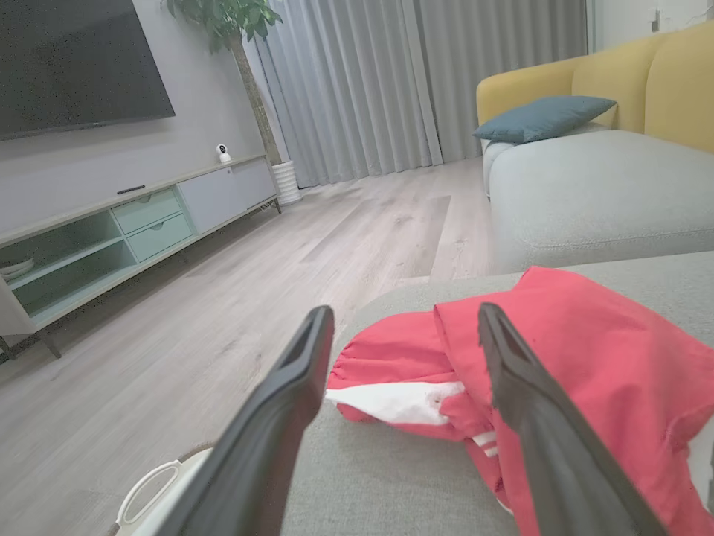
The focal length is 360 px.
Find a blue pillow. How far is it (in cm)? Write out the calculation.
Position in the image: (538, 121)
Opposite edges: (474, 132), (614, 104)
Size in pixels = √((614 − 474)² + (132 − 104)²) = 143 px
Real size ≈ 63.3 cm
Distance = focal length × real size / size in pixels = 360 × 63.3 / 143 = 159.4 cm
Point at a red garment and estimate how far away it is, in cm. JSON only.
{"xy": [646, 380], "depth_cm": 19.0}
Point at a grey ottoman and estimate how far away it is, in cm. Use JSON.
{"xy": [607, 196], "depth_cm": 70.5}
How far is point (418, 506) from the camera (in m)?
0.238
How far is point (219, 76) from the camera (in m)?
2.976
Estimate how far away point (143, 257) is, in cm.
184.2
